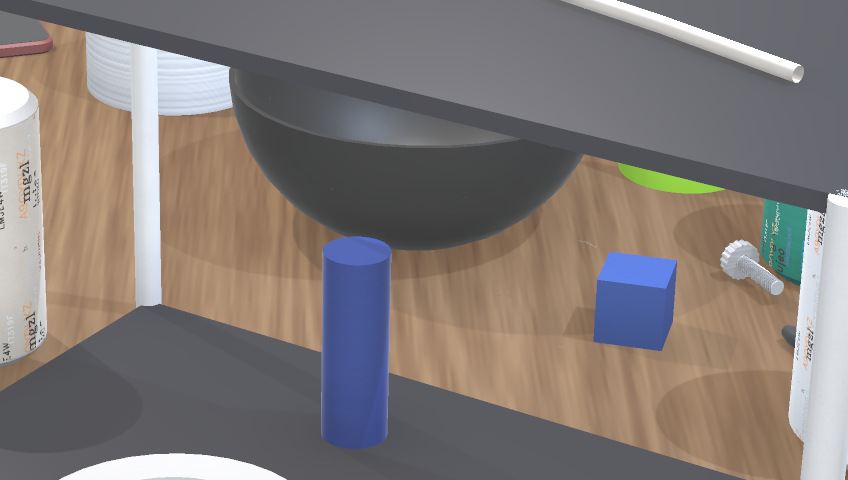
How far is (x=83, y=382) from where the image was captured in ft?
3.873

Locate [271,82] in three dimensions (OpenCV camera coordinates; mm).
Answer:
(-80, -83, 1385)

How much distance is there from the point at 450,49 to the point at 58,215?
0.598 m

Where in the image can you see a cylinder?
(355, 342)

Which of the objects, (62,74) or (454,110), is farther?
(62,74)

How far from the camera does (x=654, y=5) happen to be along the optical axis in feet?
2.747

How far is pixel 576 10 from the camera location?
32.72 inches

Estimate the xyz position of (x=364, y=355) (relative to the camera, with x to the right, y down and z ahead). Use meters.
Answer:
(-0.025, 0.049, 1.113)

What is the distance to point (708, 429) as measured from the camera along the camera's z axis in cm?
116.8

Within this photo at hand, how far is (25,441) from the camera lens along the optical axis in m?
1.130

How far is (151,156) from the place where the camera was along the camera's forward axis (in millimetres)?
1221

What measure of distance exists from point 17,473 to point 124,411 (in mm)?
68

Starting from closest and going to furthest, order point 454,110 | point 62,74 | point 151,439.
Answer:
point 454,110, point 151,439, point 62,74

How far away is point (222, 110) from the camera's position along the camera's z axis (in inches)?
58.91

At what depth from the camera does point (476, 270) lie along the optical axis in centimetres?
131.2

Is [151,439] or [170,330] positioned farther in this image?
[170,330]

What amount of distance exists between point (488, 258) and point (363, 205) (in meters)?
0.082

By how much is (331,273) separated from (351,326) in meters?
0.024
